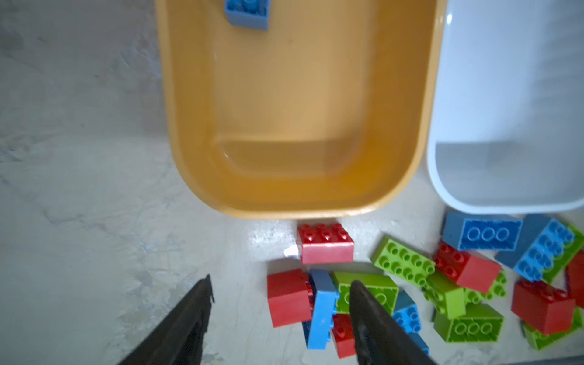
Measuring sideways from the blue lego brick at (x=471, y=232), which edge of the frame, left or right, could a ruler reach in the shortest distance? right
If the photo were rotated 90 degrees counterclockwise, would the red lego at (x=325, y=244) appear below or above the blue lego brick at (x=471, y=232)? below
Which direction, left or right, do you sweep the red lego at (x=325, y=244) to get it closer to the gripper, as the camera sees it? left
